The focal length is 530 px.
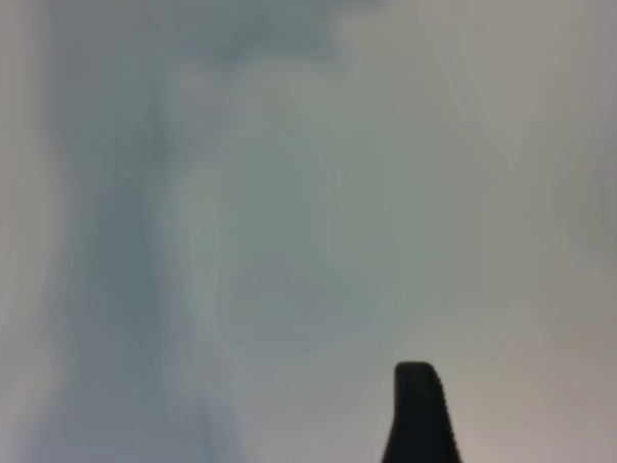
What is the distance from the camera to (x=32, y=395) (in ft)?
1.14

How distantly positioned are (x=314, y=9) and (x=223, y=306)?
19.2 cm

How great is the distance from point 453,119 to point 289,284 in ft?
0.48

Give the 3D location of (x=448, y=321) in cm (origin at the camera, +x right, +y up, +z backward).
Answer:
(9.1, -5.8, -34.2)

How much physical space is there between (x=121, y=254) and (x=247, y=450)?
152mm

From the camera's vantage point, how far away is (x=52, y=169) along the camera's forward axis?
327 mm

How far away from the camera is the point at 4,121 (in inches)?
12.72

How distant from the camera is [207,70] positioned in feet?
1.05

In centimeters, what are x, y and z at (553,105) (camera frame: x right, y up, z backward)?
(15.2, 7.9, -32.5)

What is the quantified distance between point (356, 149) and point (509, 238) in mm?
114

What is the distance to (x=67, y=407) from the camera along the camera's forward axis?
348 mm

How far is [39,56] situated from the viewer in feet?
1.04

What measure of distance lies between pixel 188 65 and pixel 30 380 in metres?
0.22

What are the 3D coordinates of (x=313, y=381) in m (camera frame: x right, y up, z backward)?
(0.003, -0.098, -0.347)

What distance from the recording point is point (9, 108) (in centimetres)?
32.2

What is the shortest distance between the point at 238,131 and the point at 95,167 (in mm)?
91

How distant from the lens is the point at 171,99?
0.32 m

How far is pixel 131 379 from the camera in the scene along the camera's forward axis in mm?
345
